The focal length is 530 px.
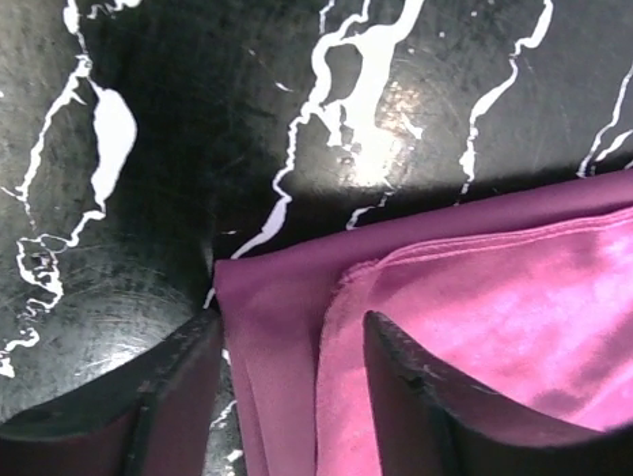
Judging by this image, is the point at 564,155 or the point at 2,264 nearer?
the point at 2,264

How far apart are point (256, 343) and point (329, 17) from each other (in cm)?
8.9

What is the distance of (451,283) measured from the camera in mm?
164

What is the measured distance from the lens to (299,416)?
173 millimetres

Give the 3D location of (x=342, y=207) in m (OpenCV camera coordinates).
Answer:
(0.007, -0.008, 0.143)

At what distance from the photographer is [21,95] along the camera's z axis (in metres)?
0.104

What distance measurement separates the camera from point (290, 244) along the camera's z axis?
5.66 inches

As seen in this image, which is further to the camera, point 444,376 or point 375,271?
point 375,271

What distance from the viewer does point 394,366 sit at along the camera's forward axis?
104mm

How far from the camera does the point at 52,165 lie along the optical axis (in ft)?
0.372

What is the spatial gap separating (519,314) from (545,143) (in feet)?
0.190

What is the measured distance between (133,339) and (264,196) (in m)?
0.055

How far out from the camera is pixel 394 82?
12.9 cm

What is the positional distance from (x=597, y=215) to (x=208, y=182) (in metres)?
0.120

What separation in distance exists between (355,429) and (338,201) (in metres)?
0.089

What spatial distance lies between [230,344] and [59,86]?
0.082 m

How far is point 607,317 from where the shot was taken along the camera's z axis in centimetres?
19.1

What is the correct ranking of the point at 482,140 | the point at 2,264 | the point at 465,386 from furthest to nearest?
the point at 482,140, the point at 2,264, the point at 465,386

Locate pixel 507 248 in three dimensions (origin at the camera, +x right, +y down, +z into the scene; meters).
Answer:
(0.058, 0.003, 0.163)

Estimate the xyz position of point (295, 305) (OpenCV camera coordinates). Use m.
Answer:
(-0.006, 0.019, 0.151)

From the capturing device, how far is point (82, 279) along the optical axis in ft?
0.427

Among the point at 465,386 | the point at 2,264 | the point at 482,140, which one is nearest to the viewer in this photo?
the point at 465,386
